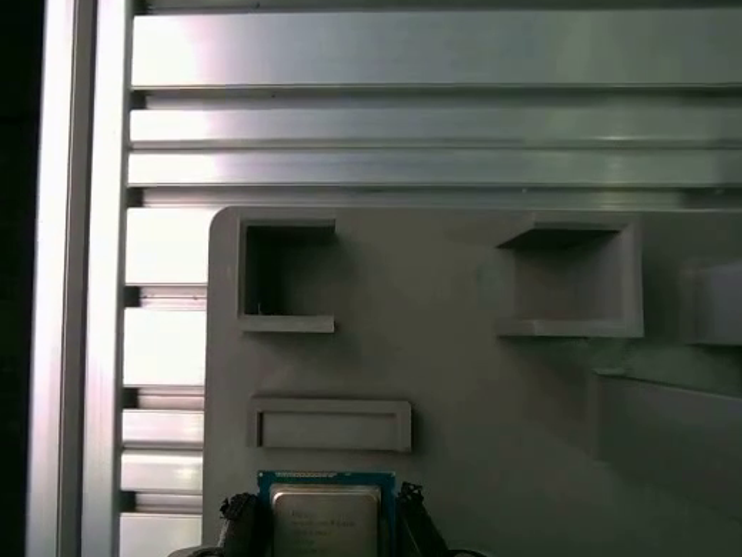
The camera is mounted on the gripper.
The cpu near (326, 546) — depth? (Unit: cm) No need to be exact. Number only.

15

How far should the jaws open to grab the rectangular moulding near (328, 426)? (Unit: cm) No need to be exact. Number only.

2

How much distance lies between the cpu near (326, 546) and the rectangular moulding near (328, 426), point to point? (Unit: cm) No need to be exact. Number only.

6

What is the real-world size of the rectangular moulding near (328, 426) at its longest? (Unit: cm) No need to be exact. Number only.

6

Where along the depth axis is the rectangular moulding near (328, 426), counting from the camera? (Unit: cm) No need to be exact. Number only.

20

